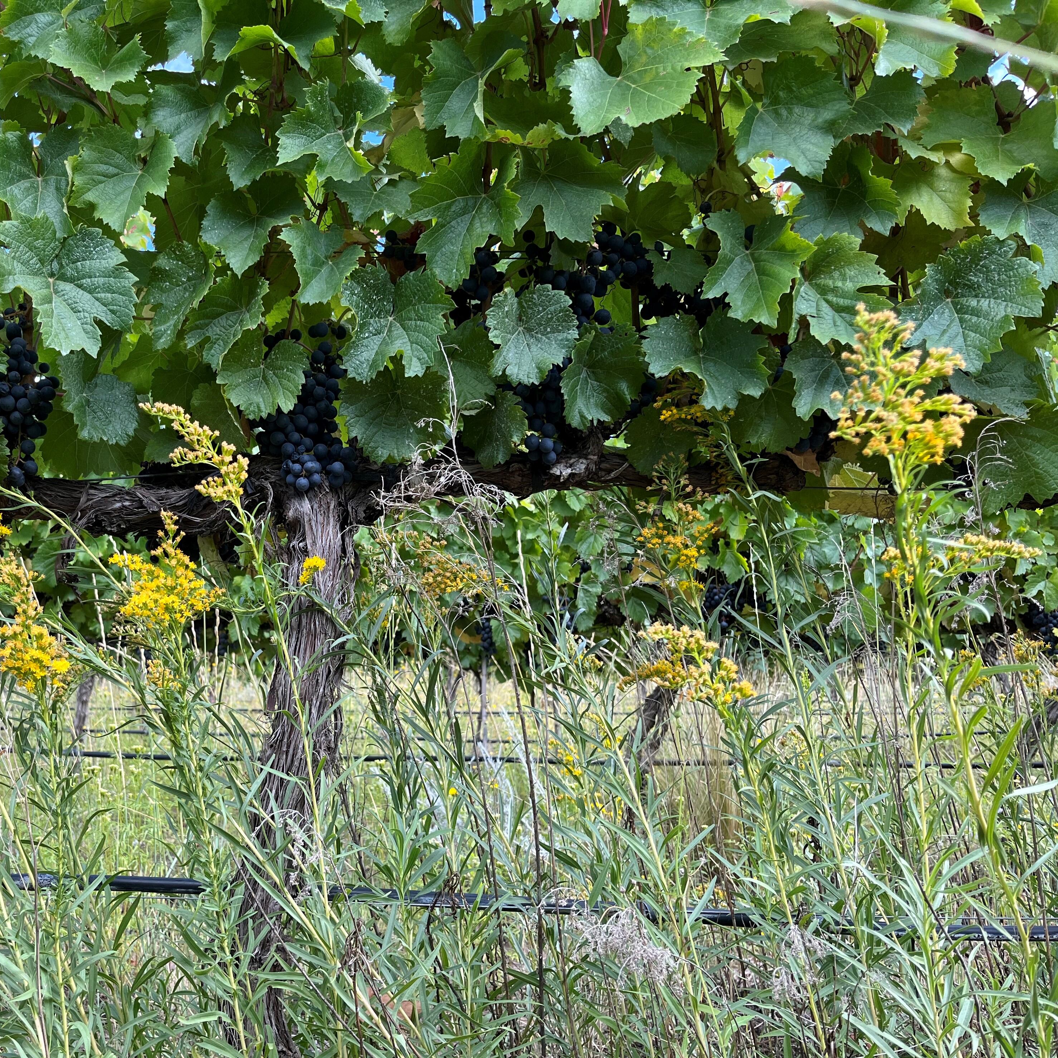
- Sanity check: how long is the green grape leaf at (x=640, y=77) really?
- 0.124m.
